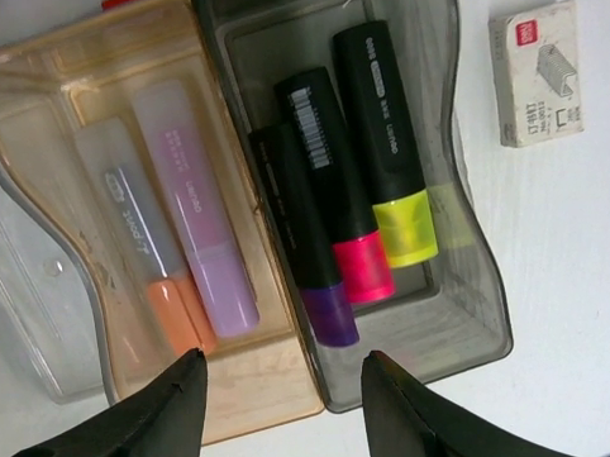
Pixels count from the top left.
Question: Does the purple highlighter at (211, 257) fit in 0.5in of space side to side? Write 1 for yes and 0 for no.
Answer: 0

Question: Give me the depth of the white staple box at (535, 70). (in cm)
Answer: 20.7cm

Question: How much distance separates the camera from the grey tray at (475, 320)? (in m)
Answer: 0.222m

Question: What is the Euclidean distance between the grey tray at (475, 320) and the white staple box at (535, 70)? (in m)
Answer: 0.109m

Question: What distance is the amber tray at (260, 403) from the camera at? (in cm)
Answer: 22.0cm

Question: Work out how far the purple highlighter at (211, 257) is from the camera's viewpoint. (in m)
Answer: 0.228m

